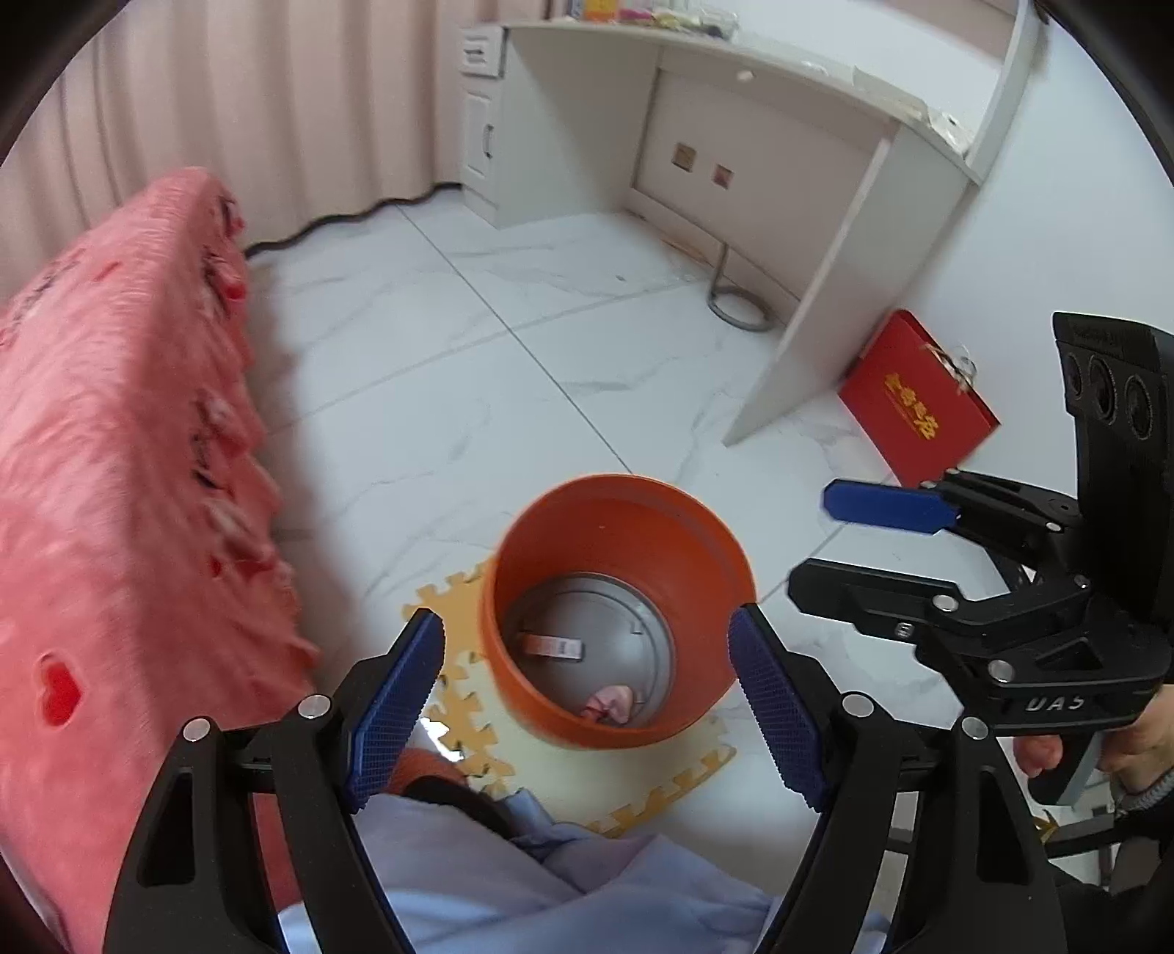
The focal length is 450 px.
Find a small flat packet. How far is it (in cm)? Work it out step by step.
Location: (552, 646)
Edges: (521, 644), (583, 651)
Apparent size = sqrt((583 - 521)**2 + (651 - 644)**2) = 62 px
Real size ~ 8.0 cm
Depth = focal length * real size / apparent size = 450 * 8.0 / 62 = 58.1 cm
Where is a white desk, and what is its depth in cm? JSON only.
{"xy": [830, 309], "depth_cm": 63.2}
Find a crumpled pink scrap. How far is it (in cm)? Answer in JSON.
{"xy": [610, 703], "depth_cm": 52.5}
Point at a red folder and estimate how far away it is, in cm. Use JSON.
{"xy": [918, 401], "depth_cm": 80.7}
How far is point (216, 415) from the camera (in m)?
0.428
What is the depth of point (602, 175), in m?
1.264
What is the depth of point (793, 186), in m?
0.935
